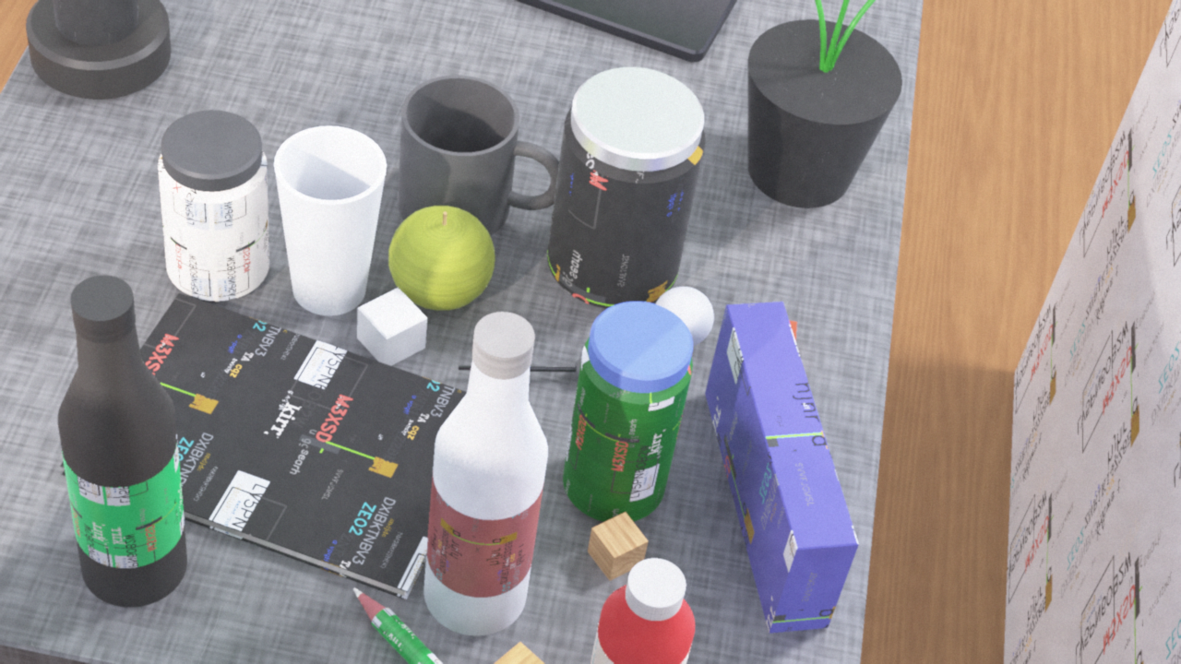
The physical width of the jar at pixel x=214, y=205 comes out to 0.06 meters.
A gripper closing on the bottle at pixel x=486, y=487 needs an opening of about 0.06 meters.
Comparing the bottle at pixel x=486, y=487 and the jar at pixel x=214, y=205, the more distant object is the jar.
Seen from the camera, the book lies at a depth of 1.18 meters.
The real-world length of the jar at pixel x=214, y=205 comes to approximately 0.12 meters.
